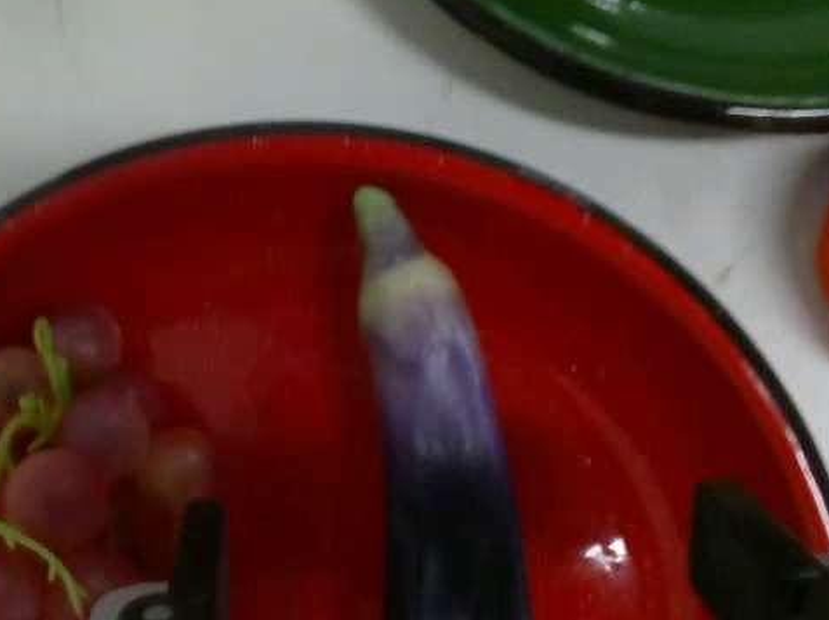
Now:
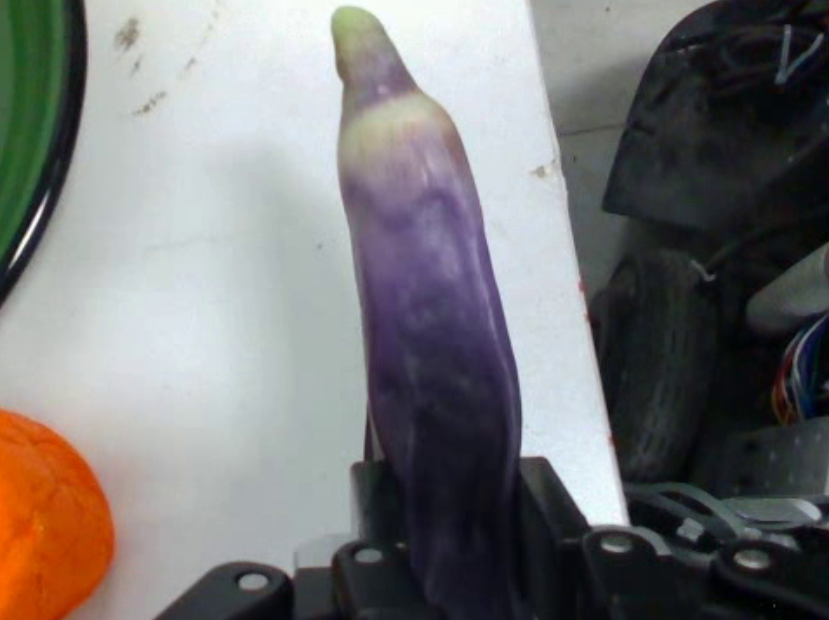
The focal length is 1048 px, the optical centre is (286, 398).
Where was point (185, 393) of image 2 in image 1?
out of view
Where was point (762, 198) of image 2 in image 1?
out of view
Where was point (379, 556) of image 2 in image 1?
on the gripper
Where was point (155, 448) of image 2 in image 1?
out of view
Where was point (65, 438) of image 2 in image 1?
out of view
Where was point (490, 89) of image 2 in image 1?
out of view
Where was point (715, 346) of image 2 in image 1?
out of view
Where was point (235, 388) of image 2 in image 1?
out of view
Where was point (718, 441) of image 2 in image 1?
out of view
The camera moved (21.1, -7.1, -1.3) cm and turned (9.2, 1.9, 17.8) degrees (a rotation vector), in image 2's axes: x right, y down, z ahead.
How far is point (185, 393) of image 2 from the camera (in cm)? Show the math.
In image 1: out of view, so can't triangulate
Estimated depth ~ 27.6 cm
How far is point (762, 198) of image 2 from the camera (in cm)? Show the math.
In image 1: out of view, so can't triangulate
Estimated depth ~ 66.6 cm
